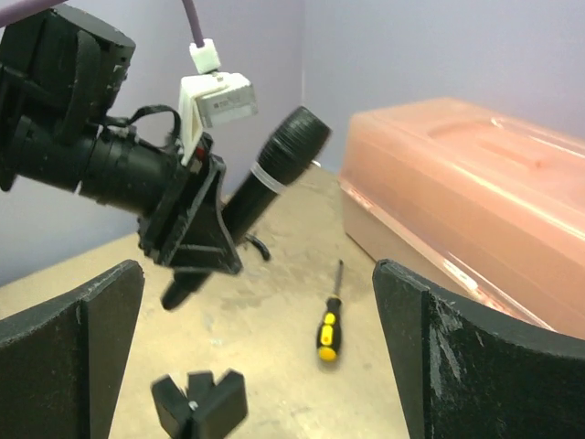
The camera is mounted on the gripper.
> please estimate depth for point (180, 347)
In mm, please.
Approximately 502 millimetres
> Can you measure point (502, 362) to point (504, 402), in mm?
Approximately 7 millimetres
> If you stretched a string from point (548, 379) straight to point (180, 347), how long would it be, in mm?
Approximately 497 millimetres
> What's the range from the camera to point (82, 247), in mm?
Approximately 722 millimetres
